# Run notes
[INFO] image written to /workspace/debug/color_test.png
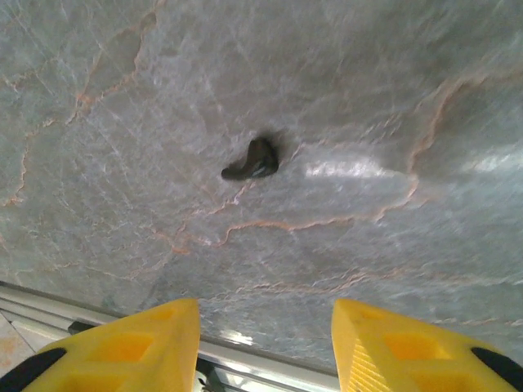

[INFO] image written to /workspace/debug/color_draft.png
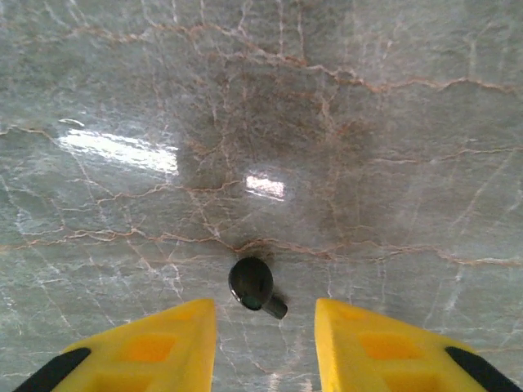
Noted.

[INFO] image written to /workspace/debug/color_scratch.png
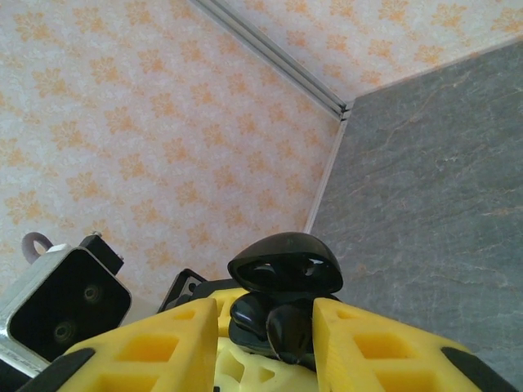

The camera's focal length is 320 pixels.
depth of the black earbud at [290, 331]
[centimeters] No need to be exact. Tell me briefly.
About 9cm from the camera.
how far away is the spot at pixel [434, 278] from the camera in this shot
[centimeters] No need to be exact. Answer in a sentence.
It's roughly 47cm from the lens.
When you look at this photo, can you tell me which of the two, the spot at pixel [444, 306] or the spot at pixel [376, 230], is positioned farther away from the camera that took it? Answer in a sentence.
The farther one is the spot at pixel [376, 230].
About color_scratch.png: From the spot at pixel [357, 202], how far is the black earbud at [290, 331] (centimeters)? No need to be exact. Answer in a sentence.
I get 61cm.
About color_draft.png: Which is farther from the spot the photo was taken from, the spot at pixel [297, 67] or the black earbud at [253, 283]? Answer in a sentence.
The black earbud at [253, 283] is farther.
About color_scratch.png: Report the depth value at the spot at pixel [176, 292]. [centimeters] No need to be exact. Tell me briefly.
Roughly 19cm.
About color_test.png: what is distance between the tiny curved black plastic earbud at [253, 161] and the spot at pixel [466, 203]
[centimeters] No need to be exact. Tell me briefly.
Close to 8cm.
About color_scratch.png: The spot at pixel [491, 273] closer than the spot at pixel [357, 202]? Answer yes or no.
Yes.
